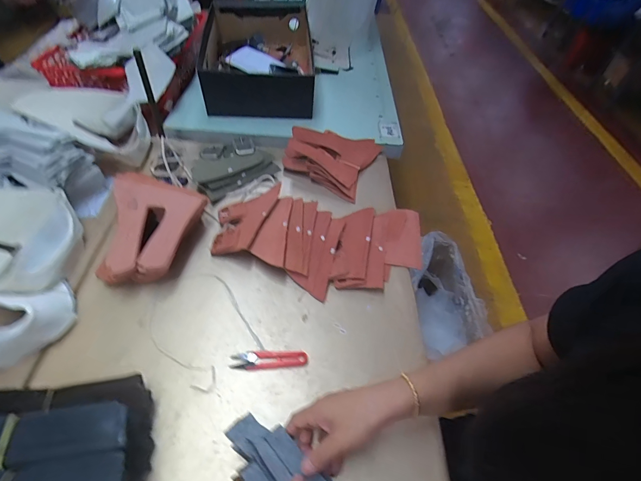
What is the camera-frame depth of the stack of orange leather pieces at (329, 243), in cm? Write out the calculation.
Edges: (218, 220), (422, 262)
Actual size across the line of sight: about 36.2 cm
Size in the image = sqrt((422 - 218)^2 + (262 - 220)^2) = 208 px
Focal length: about 340 px
Distance = focal length * actual size / size in the image = 340 * 36.2 / 208 = 59.2 cm
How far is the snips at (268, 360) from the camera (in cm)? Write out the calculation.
Edges: (229, 365), (308, 362)
Actual size across the line of sight: about 11.0 cm
Size in the image = sqrt((308 - 229)^2 + (365 - 362)^2) = 79 px
Distance = focal length * actual size / size in the image = 340 * 11.0 / 79 = 47.3 cm
